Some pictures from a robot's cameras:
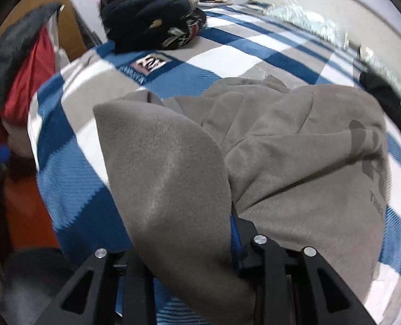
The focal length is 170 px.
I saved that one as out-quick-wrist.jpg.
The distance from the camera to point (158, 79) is 13 inches.
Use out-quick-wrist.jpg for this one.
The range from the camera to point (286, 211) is 5 inches.
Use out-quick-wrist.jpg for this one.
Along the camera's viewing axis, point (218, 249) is 3 inches out.
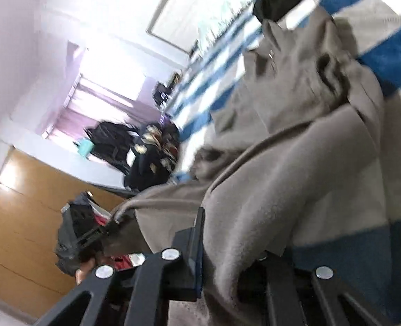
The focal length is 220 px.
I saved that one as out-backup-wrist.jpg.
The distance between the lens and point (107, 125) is 114 inches.
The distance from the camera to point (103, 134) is 111 inches.
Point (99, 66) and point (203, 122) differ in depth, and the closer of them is point (203, 122).
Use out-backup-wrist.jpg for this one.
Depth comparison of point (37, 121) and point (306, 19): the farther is point (37, 121).
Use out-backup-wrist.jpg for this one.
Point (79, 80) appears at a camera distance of 149 inches.
